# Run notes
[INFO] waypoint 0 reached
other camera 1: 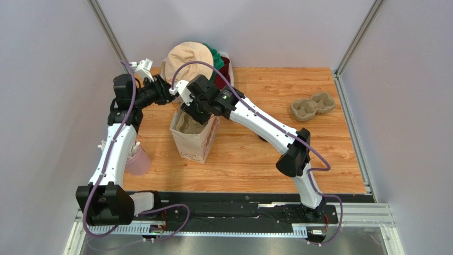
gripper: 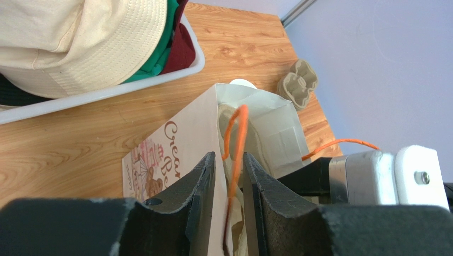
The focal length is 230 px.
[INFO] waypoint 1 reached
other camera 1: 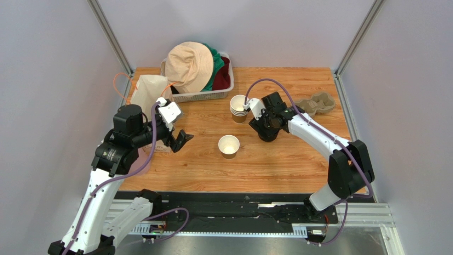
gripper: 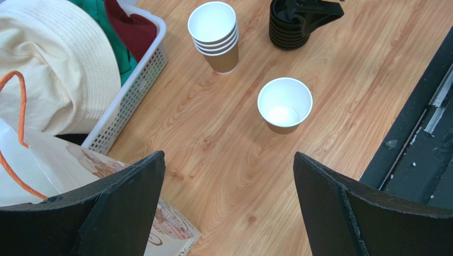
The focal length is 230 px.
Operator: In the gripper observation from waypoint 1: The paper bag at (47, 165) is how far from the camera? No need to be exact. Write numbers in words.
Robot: two hundred twenty millimetres
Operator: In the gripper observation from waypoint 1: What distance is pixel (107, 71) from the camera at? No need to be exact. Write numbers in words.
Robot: four hundred seventeen millimetres
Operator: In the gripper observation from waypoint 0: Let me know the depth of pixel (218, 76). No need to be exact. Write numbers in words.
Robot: five hundred ninety-four millimetres
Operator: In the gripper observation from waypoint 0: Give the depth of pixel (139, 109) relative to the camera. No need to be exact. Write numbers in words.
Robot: four hundred thirty-eight millimetres
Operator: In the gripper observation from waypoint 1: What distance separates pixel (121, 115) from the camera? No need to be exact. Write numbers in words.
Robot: four hundred seventy-nine millimetres
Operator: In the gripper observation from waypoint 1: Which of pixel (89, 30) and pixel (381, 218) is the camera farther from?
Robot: pixel (89, 30)
